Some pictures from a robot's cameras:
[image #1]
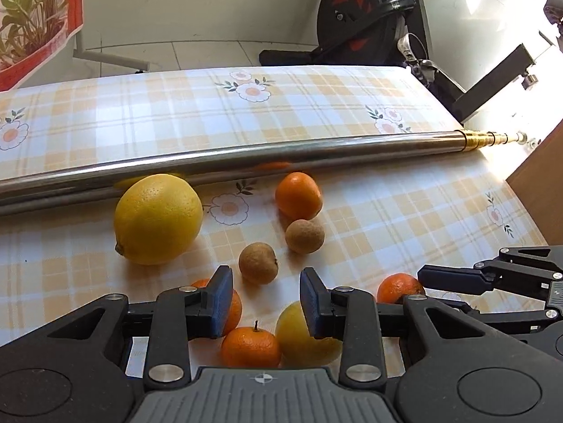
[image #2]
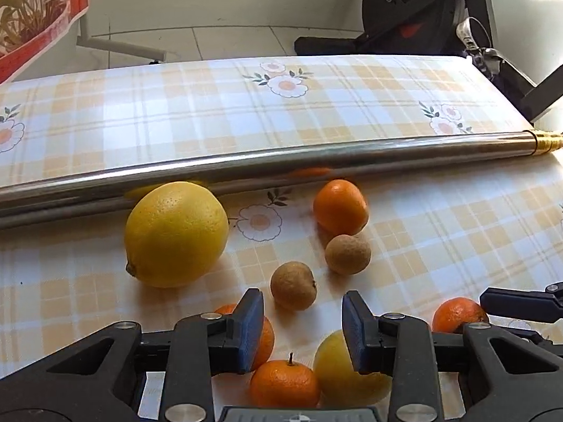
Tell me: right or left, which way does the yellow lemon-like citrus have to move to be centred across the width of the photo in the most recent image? right
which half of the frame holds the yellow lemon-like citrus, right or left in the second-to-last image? left
